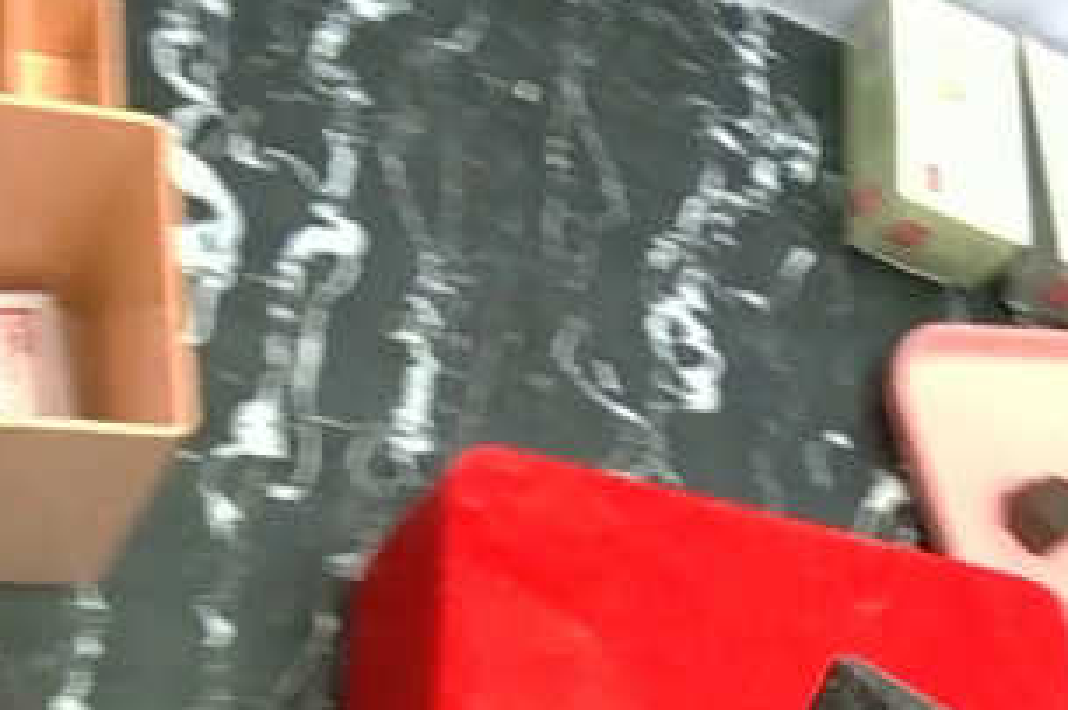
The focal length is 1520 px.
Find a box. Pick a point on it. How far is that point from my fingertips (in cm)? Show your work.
Where the fingertips would meet: at (410, 691), depth ≈ 14.9 cm
Box: at (929, 61), depth ≈ 57.9 cm
Forward = object depth - fingertip depth = 57.9 - 14.9 = 43.0 cm
Right of the fingertips ≈ 19.2 cm
Down from the fingertips ≈ -19.1 cm
Distance = sqrt(forward^2 + right^2 + down^2) = sqrt(43.0^2 + 19.2^2 + (-19.1)^2) = 50.8 cm
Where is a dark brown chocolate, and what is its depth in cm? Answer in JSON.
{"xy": [1045, 505], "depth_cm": 52.9}
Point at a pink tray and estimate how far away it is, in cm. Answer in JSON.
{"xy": [1024, 407], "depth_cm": 56.7}
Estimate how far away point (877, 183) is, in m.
0.557
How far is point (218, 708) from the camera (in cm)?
39.6
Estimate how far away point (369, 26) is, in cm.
51.8
